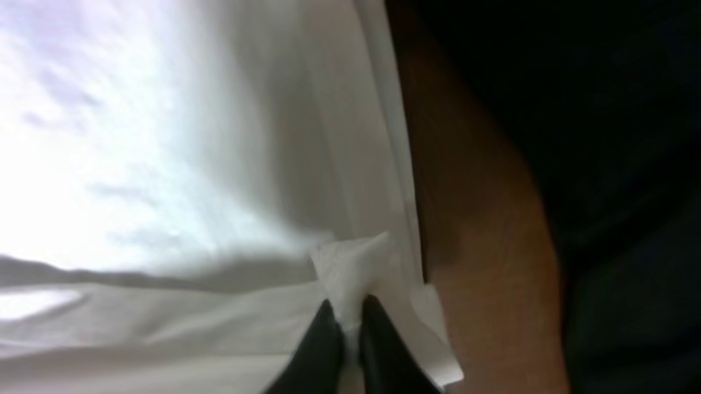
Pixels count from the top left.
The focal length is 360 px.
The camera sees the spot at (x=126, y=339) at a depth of 5.2 in.
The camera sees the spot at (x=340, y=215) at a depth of 4.8 in.
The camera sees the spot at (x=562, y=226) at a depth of 4.8 in.
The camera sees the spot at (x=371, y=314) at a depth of 3.2 in.
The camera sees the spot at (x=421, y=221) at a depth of 4.9 in.
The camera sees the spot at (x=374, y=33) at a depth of 4.2 in.
